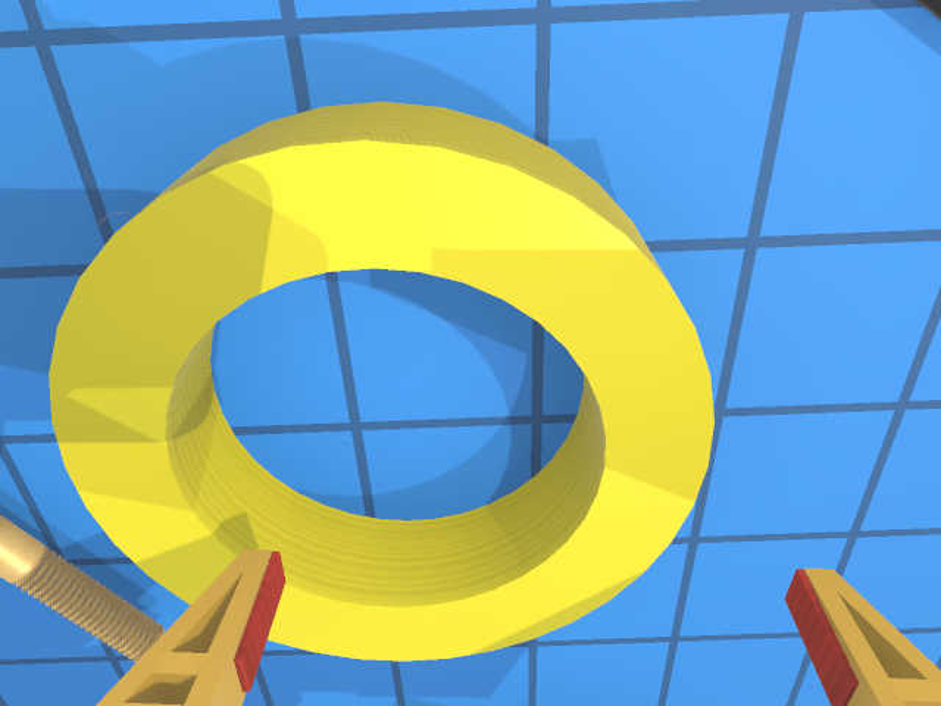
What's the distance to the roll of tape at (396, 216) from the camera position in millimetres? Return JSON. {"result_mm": 94}
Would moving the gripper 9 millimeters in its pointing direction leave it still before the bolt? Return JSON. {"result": true}
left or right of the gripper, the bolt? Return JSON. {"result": "left"}
